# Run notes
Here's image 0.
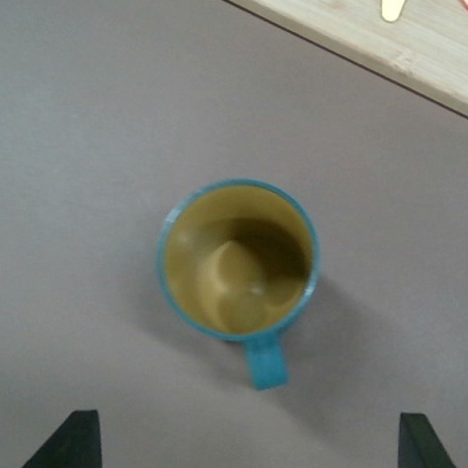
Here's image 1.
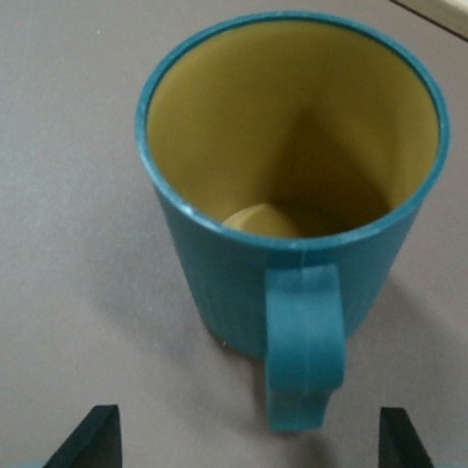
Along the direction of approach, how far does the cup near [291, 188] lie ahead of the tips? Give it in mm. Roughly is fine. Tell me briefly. 73 mm more.
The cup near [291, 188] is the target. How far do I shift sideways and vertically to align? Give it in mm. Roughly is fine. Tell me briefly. About 14 mm to the right and 82 mm up.
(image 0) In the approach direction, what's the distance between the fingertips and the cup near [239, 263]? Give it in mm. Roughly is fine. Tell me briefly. It's 198 mm.
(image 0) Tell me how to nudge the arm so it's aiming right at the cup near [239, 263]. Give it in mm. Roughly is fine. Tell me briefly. That's 19 mm to the left and 34 mm up.
